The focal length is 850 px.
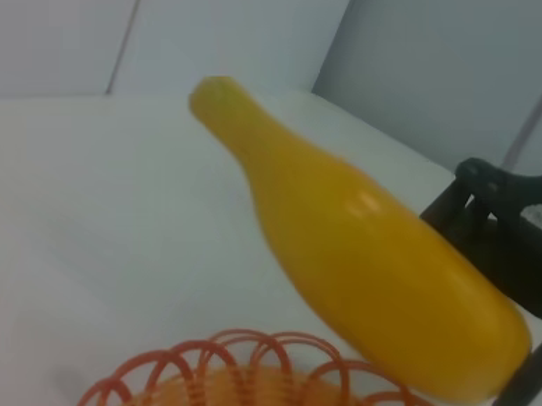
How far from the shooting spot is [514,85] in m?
0.93

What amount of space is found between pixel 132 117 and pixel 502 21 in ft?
1.48

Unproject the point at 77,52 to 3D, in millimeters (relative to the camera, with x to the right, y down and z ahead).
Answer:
(-146, -114, 654)

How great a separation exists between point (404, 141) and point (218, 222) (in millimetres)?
473

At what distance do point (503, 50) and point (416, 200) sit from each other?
23.2cm

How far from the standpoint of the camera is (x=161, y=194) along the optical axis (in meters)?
0.57

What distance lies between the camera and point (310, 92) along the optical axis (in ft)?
3.37

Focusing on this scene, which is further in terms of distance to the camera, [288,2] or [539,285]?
[288,2]

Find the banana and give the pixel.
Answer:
[365, 261]

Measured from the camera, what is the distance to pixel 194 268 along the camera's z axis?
497 millimetres

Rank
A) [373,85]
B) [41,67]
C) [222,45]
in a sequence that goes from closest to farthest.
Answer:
[41,67], [222,45], [373,85]

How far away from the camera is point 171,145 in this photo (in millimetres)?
667

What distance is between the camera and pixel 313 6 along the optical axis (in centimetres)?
92.7

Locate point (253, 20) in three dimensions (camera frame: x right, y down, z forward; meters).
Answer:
(-0.017, -0.179, 0.839)

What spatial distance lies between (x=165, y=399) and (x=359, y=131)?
0.67 metres

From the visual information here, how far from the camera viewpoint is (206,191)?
61.0 cm

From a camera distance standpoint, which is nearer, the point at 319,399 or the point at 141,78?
the point at 319,399

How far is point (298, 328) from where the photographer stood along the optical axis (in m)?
0.48
